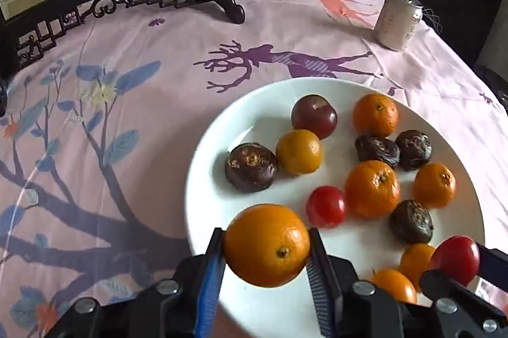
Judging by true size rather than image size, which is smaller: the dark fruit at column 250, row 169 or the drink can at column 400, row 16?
dark fruit
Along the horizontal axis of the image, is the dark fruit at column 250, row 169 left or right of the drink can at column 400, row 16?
left
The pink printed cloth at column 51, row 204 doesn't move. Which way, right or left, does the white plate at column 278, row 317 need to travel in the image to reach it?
left
